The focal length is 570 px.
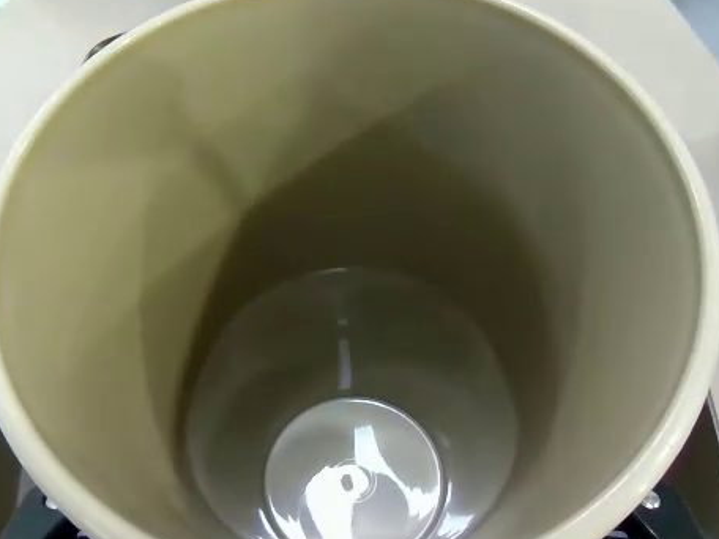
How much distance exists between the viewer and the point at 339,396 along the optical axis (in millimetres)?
155

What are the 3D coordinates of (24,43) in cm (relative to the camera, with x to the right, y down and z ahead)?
(-26.0, -17.3, 36.5)

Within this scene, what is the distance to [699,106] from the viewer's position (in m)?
0.314

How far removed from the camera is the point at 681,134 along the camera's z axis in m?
0.298

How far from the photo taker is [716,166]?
284 mm

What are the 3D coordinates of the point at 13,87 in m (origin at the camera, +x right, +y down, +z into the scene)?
(-0.241, -0.125, 0.334)

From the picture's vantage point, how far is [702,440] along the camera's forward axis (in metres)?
0.181

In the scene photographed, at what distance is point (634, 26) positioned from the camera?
36.3cm

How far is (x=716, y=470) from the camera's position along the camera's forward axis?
17.2 centimetres

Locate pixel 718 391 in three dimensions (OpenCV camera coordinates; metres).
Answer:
(0.156, 0.054, 0.211)

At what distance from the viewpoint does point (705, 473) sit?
17.5cm

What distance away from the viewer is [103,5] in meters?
0.388
